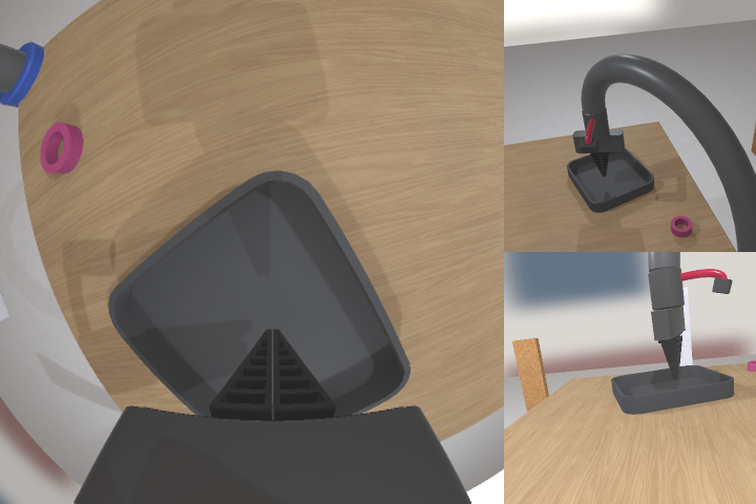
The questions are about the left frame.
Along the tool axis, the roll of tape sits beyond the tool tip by 0.035 m.
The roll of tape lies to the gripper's left.
